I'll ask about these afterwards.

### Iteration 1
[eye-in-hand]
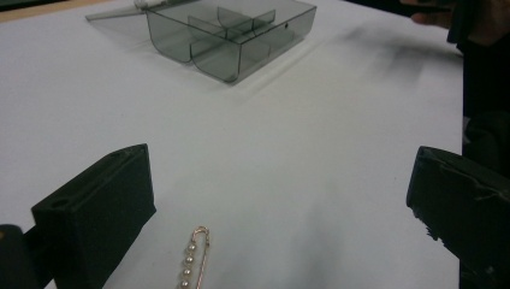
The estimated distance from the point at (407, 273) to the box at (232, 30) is 12.5 inches.

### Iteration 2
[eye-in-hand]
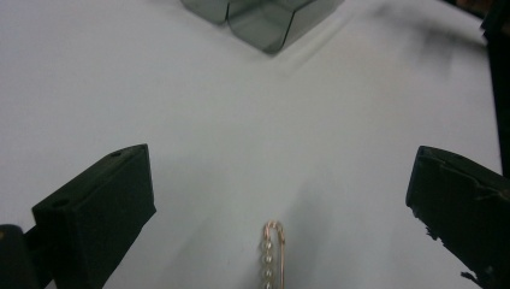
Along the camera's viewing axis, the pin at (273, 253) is 5.1 inches out.

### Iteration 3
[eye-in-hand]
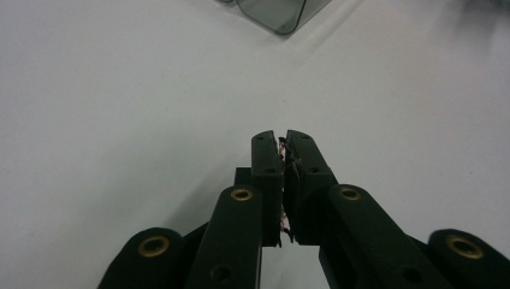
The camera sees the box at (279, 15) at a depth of 8.2 inches.
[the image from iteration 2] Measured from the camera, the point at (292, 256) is 5.1 inches away.

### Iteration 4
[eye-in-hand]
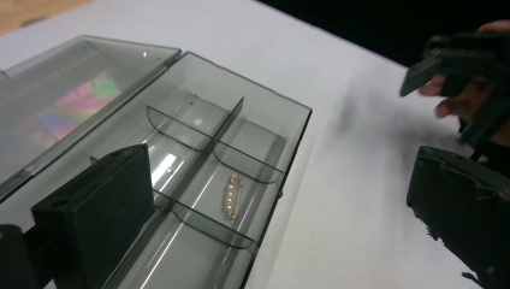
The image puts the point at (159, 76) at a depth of 8.2 inches.
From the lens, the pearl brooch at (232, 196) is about 8.0 inches away.
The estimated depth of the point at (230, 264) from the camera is 6.8 inches.
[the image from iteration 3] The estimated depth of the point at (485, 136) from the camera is 8.0 inches.
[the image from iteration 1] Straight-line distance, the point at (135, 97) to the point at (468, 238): 9.7 inches.
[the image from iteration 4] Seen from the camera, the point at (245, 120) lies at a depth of 10.1 inches.
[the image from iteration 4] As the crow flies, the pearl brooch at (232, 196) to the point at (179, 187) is 1.7 inches.
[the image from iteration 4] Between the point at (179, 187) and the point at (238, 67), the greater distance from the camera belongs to the point at (238, 67).
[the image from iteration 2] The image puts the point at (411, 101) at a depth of 9.9 inches.
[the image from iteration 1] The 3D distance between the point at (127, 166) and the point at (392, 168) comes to 7.9 inches.
